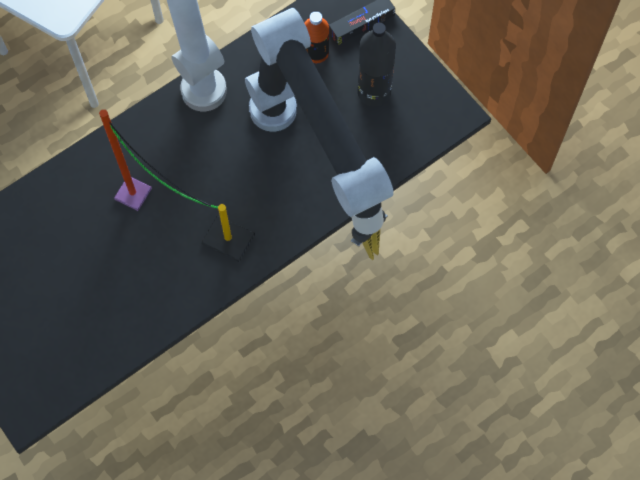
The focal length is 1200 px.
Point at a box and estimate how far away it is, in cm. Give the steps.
Pixel: (361, 20)
Edges: (332, 35), (392, 4)
Span in the image = sqrt((392 - 332)^2 + (35 - 4)^2) = 68 px
Physical span ≈ 18.5 cm
Distance from the camera = focal length * physical span / span in the image = 1200 * 18.5 / 68 = 326.5 cm
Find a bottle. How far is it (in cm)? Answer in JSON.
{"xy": [318, 37], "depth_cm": 304.9}
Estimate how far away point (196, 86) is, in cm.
303.9
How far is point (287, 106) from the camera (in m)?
3.078
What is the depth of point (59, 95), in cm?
402.3
